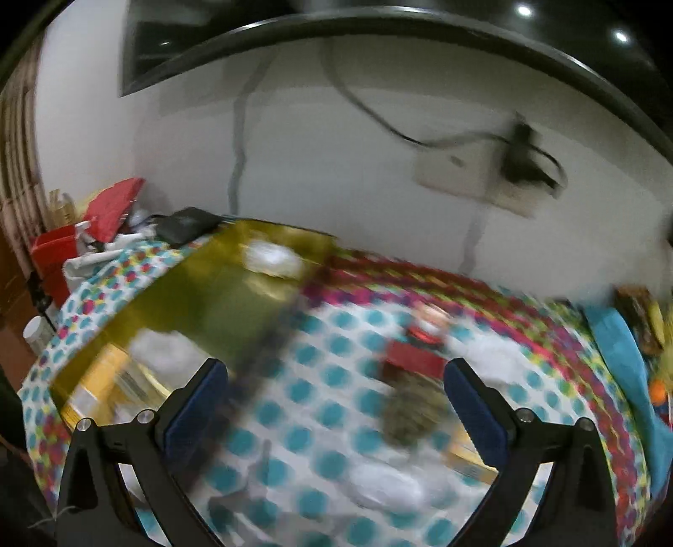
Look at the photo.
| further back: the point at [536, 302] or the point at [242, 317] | The point at [536, 302] |
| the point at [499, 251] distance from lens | 12.5 inches |
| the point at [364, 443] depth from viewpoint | 6.8 inches |
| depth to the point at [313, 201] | 15.0 inches |
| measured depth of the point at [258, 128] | 13.1 inches |
